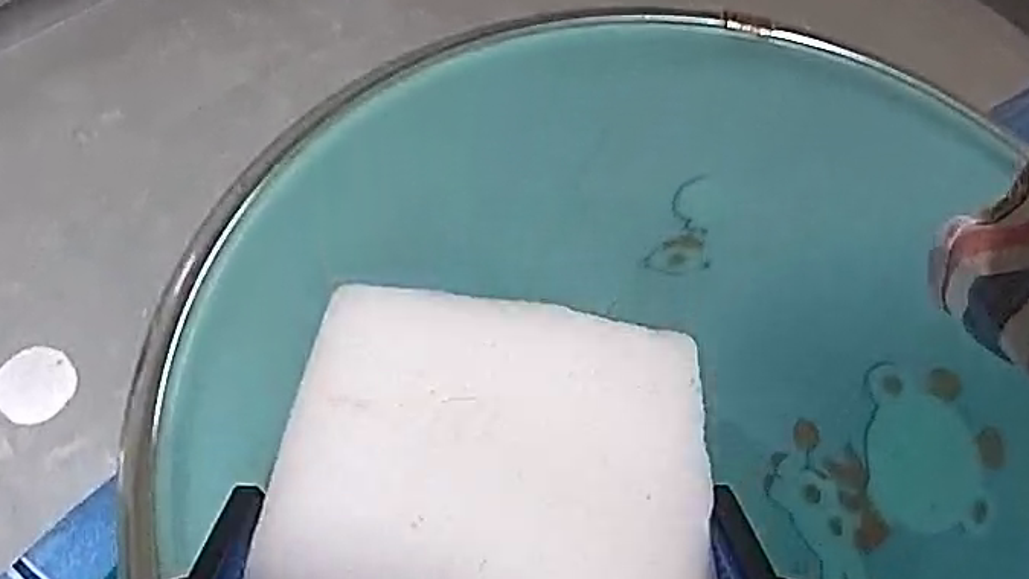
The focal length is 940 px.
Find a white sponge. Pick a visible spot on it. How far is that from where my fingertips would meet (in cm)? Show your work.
Where the fingertips would meet: at (475, 523), depth ~ 13.1 cm
White sponge: at (479, 556), depth ~ 10.1 cm
Forward = object depth - fingertip depth = 10.1 - 13.1 = -3.0 cm
Right of the fingertips ~ 0.0 cm
Down from the fingertips ~ -0.4 cm
Total distance = sqrt(forward**2 + right**2 + down**2) = sqrt((-3.0)**2 + 0.0**2 + (-0.4)**2) = 3.0 cm
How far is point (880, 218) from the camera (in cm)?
23.5
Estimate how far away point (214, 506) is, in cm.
15.0
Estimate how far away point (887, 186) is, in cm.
22.8
